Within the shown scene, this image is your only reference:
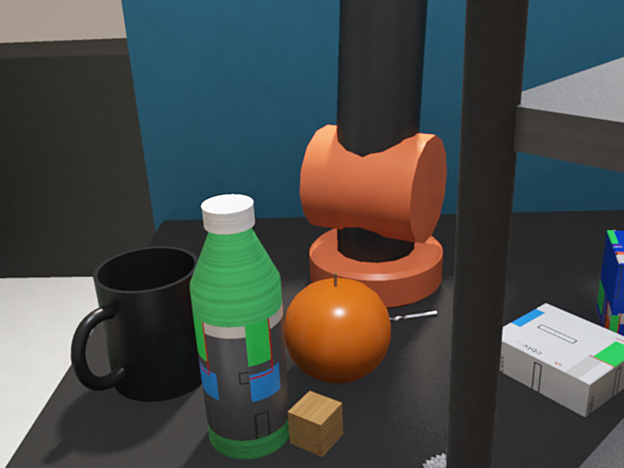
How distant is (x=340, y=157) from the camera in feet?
1.936

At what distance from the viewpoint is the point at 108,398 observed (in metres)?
0.507

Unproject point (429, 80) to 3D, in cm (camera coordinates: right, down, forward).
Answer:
(12.8, -16.7, 74.2)

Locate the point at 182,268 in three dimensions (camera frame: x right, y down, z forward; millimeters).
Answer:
(-100, 27, 531)

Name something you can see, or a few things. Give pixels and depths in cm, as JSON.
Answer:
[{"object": "mug", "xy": [143, 325], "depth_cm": 47.4}, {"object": "cube", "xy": [315, 423], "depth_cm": 43.1}, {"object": "bottle", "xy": [239, 334], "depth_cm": 40.3}]

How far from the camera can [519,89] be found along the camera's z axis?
0.222 m

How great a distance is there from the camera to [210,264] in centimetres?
39.8

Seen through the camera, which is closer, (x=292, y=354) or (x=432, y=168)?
(x=292, y=354)

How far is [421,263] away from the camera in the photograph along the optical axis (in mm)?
610

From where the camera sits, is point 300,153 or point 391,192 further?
point 300,153

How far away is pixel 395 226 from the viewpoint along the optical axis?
579mm

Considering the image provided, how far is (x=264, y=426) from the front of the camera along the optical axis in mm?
434

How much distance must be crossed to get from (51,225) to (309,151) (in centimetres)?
188.2

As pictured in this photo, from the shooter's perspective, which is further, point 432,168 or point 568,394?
point 432,168

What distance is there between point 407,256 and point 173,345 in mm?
239

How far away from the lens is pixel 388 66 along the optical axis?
0.557 m

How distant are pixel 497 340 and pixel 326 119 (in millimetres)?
537

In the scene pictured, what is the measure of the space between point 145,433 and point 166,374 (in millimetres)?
44
